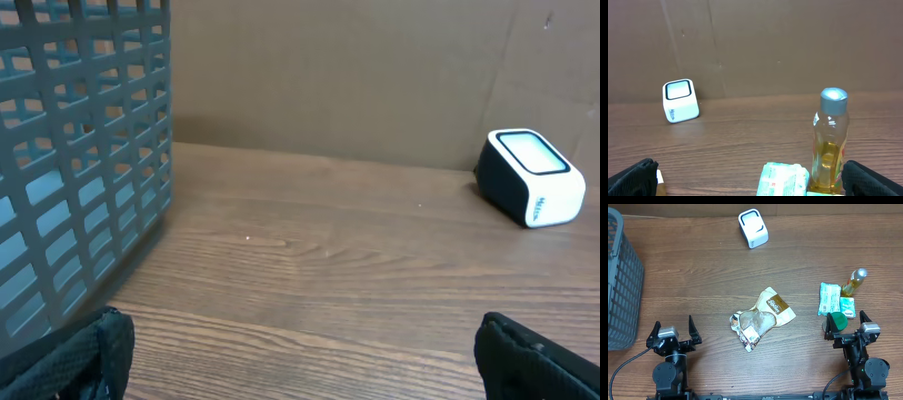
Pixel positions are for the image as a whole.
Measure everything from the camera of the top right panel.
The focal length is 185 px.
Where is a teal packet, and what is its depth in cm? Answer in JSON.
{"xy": [784, 182], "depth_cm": 27.1}
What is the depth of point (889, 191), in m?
0.064
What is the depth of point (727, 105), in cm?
60.0
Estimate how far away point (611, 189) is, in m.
0.065
